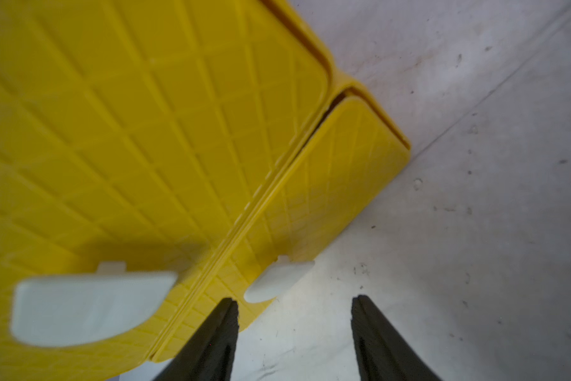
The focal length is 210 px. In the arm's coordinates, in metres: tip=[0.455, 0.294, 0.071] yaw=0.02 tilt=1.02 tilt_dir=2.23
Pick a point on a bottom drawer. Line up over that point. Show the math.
Bottom drawer: pixel (337, 171)
Spot straight below the gripper: (351, 294)
Offset right in the picture ≈ 0.027 m (measured in the arm's xy plane; from this camera angle, the point appears left of the landing spot)
Offset up in the picture ≈ 0.052 m
Picture right, in the arm's axes = (cos(yaw), sin(yaw)) = (cos(0.02), sin(0.02)) = (1.000, 0.020)
Picture up, in the arm's axes = (-sin(yaw), cos(yaw)) = (-0.020, 1.000)
Move = offset right × picture right + offset up × picture up = 0.027 × (1.000, 0.020) + 0.052 × (-0.020, 1.000) = (0.026, 0.053) m
Goal = tip + move = (0.455, 0.294) + (0.026, 0.053) = (0.481, 0.347) m
Distance to move = √(0.026² + 0.053²) = 0.059 m
Lined up already (within 0.02 m)? 0.059 ≥ 0.02, so no
